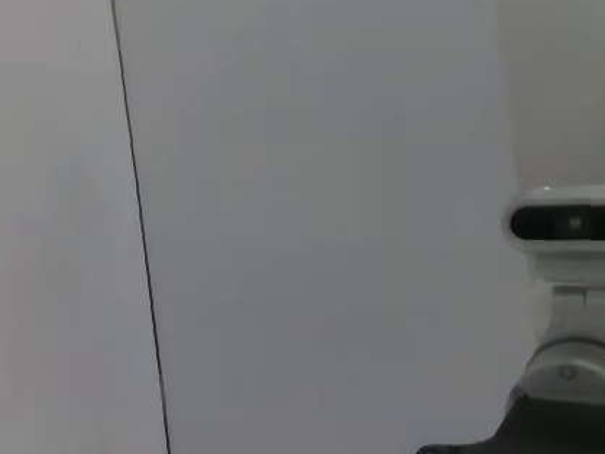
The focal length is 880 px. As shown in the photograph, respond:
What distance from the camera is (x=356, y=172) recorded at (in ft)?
2.769

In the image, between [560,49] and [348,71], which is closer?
[348,71]

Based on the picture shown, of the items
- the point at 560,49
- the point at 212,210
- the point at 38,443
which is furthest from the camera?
the point at 560,49

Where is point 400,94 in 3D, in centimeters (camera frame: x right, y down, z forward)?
(9.3, -12.6, 83.4)

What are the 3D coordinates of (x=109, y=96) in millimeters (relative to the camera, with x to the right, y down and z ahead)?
(-186, -127, 851)

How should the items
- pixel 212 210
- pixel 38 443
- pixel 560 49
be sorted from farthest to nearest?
1. pixel 560 49
2. pixel 212 210
3. pixel 38 443

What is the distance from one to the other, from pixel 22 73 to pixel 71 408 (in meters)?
0.278

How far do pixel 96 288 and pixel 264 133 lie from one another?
219 millimetres

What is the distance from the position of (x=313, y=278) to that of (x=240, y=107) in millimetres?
182

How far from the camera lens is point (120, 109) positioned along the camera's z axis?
2.854 feet

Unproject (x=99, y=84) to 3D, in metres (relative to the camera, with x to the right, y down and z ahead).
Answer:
(-0.192, -0.135, 0.836)

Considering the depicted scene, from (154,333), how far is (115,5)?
12.93 inches

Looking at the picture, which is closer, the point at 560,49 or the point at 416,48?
the point at 416,48

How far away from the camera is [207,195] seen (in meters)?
0.869

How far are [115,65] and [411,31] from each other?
291 millimetres

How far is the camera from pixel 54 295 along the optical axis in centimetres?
72.4

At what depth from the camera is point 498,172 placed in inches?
32.31

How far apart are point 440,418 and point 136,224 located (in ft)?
1.143

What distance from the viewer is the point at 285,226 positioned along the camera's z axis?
858 millimetres

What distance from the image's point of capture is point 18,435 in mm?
657

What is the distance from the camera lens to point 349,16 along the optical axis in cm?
83.9

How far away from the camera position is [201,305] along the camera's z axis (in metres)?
0.874

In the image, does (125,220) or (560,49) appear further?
(560,49)
